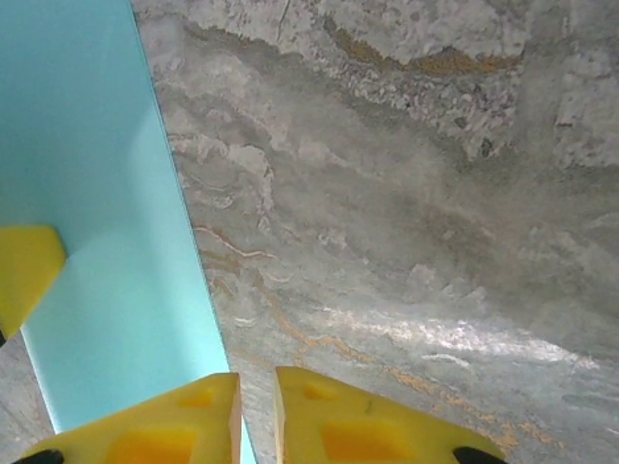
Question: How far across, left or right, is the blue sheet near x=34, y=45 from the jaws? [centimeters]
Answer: Left by 7.5 cm

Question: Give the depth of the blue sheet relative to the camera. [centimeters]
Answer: Roughly 17.6 cm

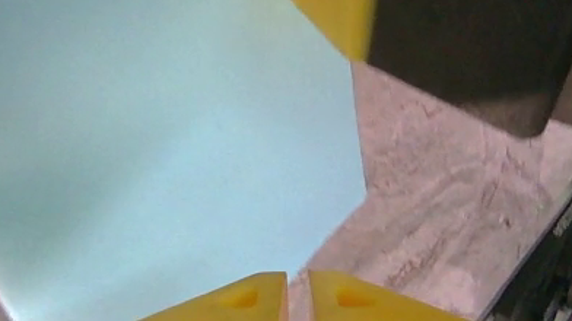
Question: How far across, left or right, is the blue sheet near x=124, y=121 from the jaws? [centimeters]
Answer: Left by 3.2 cm

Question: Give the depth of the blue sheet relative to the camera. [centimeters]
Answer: Roughly 10.7 cm

